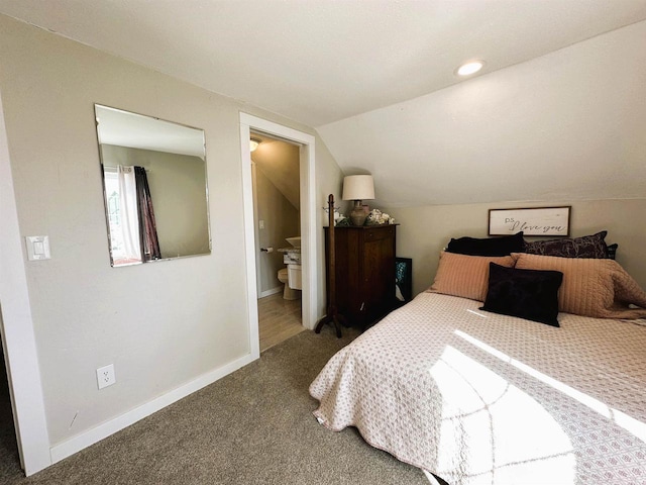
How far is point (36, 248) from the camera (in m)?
1.255
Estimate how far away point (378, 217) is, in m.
2.928
